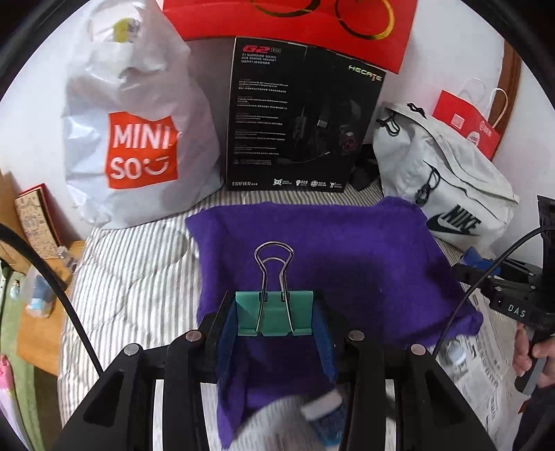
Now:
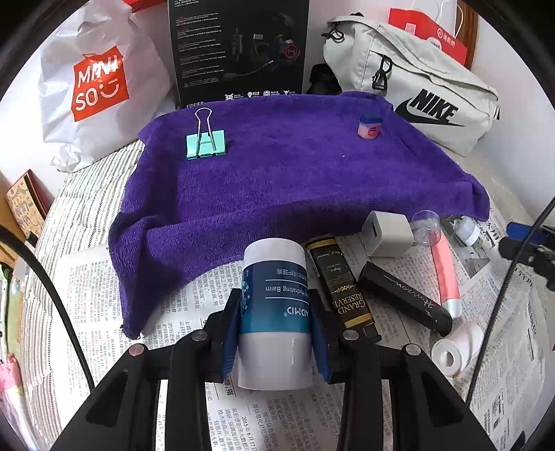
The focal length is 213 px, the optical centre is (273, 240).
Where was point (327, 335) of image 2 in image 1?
on the gripper
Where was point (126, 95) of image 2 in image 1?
[174, 175]
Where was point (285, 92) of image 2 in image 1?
[332, 184]
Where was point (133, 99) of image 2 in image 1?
[181, 178]
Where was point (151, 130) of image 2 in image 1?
[205, 230]
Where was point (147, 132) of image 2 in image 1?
[199, 228]
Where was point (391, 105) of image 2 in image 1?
[425, 218]
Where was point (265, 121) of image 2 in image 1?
[316, 232]
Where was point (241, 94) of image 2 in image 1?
[290, 181]
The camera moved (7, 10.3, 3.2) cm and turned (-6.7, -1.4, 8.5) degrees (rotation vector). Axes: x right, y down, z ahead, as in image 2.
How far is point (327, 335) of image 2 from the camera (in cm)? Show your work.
Match in image 1: it moves with the camera, so can't triangulate
Estimated depth ≈ 7.6 cm
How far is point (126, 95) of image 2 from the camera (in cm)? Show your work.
Match in image 1: (174, 175)
Lens distortion: too large to triangulate
Estimated depth ≈ 17.2 cm
